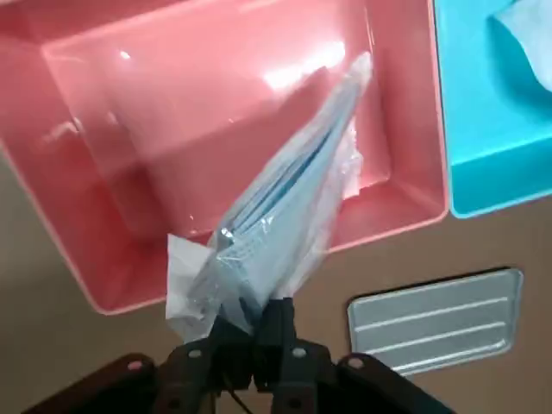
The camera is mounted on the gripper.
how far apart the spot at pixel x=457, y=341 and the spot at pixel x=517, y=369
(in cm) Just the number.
12.7
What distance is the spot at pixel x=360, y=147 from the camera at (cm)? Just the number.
36.7
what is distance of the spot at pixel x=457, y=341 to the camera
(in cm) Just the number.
47.6
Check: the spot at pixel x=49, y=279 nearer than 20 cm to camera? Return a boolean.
false
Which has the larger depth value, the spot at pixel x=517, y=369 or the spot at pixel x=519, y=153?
spot at pixel x=517, y=369
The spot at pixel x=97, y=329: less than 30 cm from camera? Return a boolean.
false
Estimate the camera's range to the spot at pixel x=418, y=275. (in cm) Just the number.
43.4
